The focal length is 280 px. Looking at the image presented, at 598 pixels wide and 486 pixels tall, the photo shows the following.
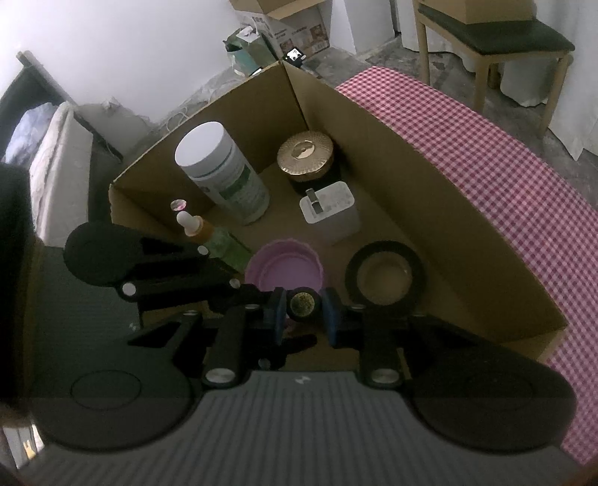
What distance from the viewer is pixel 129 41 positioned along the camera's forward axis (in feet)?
3.51

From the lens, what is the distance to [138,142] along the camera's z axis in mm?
1574

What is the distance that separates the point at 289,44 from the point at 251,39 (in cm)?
20.8

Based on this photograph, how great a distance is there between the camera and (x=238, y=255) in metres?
0.27

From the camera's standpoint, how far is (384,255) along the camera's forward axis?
0.24 metres

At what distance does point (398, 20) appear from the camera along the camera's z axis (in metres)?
1.17

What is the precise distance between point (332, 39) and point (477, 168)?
4.797 ft

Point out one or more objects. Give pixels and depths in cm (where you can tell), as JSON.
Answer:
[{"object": "white charger", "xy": [329, 209], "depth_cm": 23.2}, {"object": "pink checked cloth", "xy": [504, 168], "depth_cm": 24.8}, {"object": "white-lidded canister", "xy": [221, 172], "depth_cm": 23.7}, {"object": "pink bowl", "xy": [283, 267], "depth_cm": 26.3}, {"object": "gold cap", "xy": [304, 304]}, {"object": "dropper bottle", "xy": [202, 232], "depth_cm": 23.0}]

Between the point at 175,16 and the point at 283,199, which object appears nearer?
the point at 283,199

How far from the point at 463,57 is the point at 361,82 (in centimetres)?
106.8

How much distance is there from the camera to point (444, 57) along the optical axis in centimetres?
107.8

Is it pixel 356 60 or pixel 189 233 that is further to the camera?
pixel 356 60

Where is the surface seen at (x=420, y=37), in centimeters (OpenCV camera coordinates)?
(41.3, -69.1, 75.2)

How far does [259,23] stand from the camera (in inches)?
45.08

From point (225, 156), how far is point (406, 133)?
8.42 inches

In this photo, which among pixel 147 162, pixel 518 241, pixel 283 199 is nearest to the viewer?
pixel 518 241

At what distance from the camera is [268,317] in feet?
0.31

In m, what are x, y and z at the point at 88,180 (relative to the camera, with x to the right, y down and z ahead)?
(-1.050, -0.244, 1.028)
